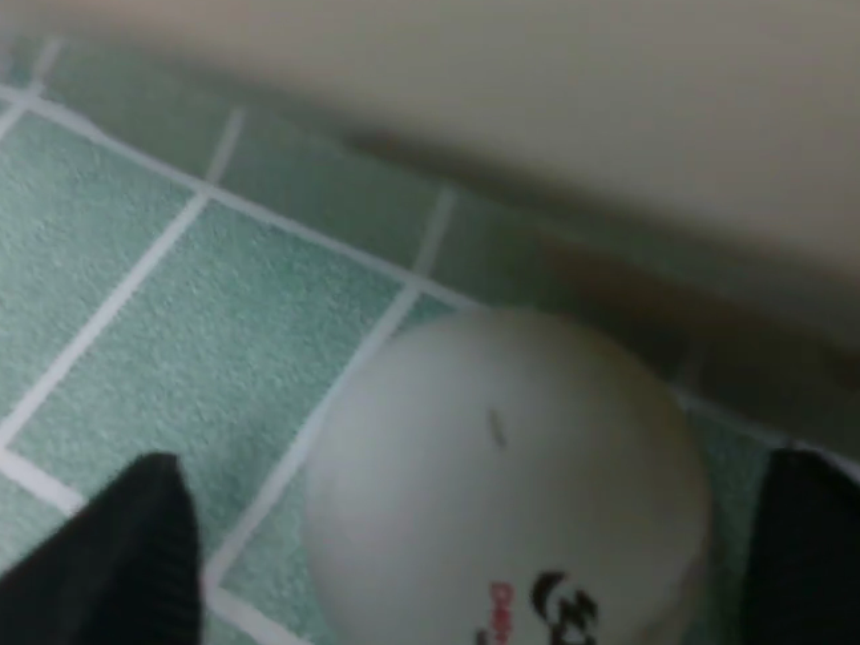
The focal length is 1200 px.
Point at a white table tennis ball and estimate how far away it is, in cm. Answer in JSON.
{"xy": [508, 502], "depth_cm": 10.5}
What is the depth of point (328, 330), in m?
0.173
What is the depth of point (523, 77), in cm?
6.8
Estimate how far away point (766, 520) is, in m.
0.112
